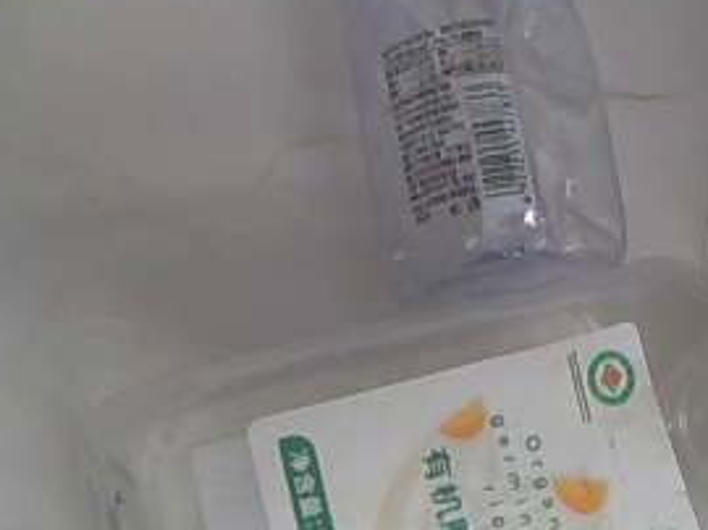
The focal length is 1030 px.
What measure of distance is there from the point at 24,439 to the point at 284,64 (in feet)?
0.365

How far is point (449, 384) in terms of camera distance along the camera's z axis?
197 mm

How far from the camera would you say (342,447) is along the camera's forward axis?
7.34 inches

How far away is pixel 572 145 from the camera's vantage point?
0.228 meters

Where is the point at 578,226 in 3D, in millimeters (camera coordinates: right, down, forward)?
(49, -8, 222)

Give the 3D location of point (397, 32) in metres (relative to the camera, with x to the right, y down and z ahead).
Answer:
(0.010, -0.052, 0.230)

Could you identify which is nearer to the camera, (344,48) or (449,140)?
(449,140)

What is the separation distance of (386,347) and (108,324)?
0.228 feet

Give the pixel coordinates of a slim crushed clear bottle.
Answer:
(462, 90)

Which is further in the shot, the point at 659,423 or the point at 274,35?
the point at 274,35

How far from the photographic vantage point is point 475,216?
216 mm

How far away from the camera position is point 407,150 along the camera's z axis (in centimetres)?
22.5

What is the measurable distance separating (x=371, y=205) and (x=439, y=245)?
4.4cm

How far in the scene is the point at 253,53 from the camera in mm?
263

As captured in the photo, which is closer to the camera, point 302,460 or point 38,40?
point 302,460

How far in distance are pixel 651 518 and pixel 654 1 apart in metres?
0.172

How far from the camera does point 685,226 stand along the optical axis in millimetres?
292

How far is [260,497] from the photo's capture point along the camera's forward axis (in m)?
0.180
